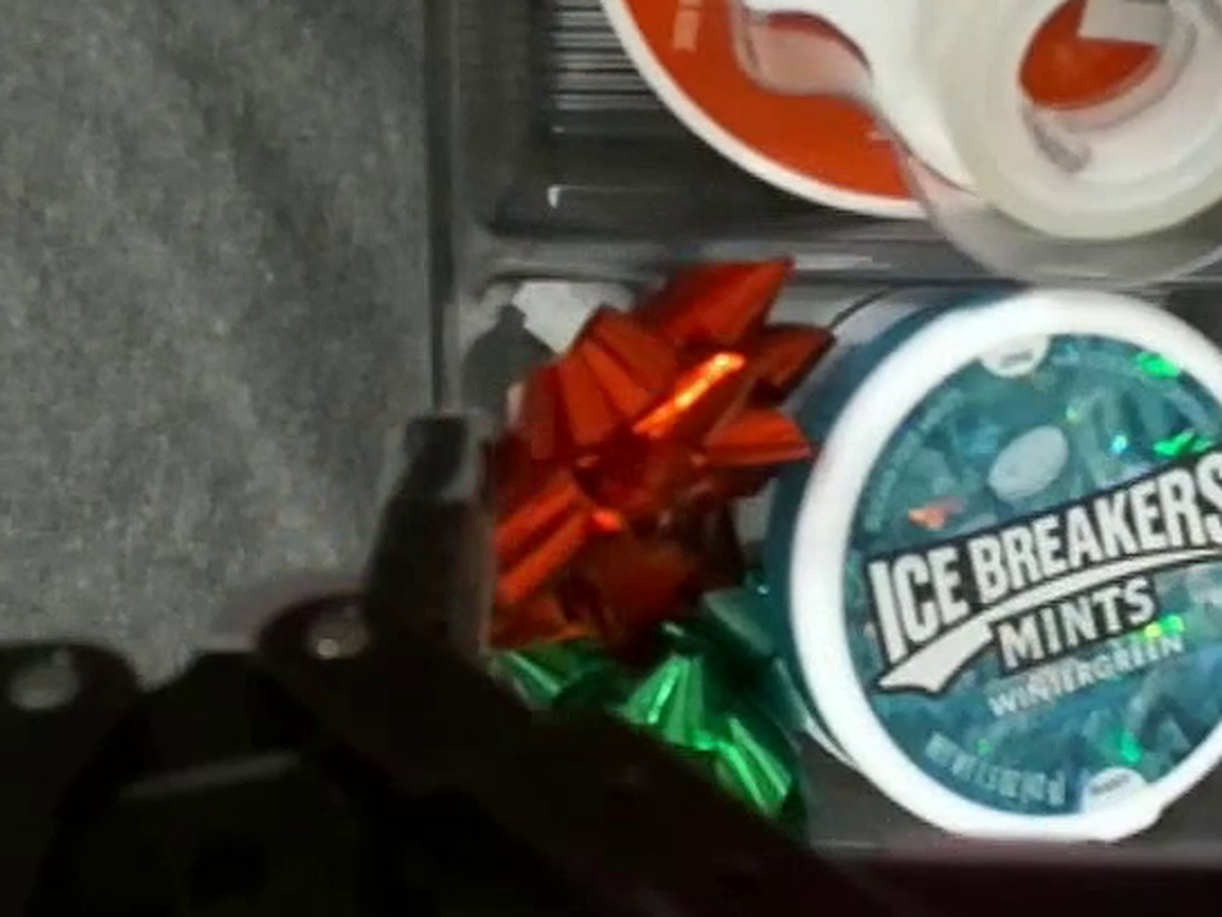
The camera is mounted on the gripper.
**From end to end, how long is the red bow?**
End to end, the red bow spans about 0.065 metres.

